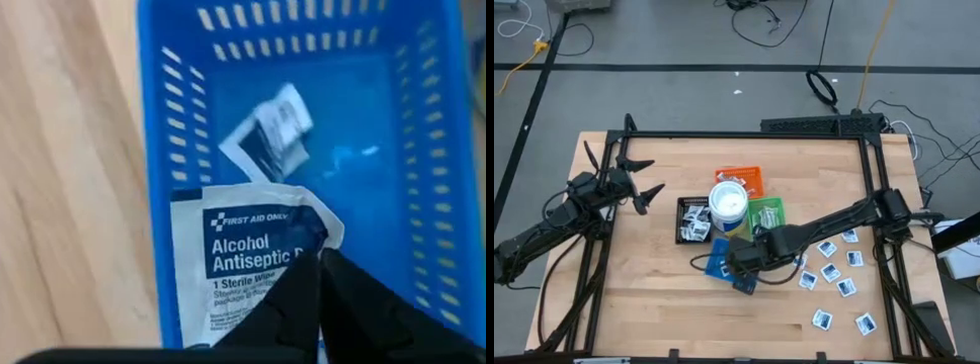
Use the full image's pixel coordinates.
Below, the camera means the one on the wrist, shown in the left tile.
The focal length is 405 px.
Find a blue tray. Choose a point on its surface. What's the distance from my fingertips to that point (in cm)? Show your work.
Where the fingertips would meet: at (315, 264), depth ≈ 10.9 cm
Blue tray: at (424, 206), depth ≈ 16.5 cm
Forward = object depth - fingertip depth = 16.5 - 10.9 = 5.6 cm
Right of the fingertips ≈ 5.0 cm
Down from the fingertips ≈ -1.4 cm
Total distance = sqrt(forward^2 + right^2 + down^2) = sqrt(5.6^2 + 5.0^2 + (-1.4)^2) = 7.6 cm
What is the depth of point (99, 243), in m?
0.201
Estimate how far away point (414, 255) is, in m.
0.180
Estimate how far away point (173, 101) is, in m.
0.157
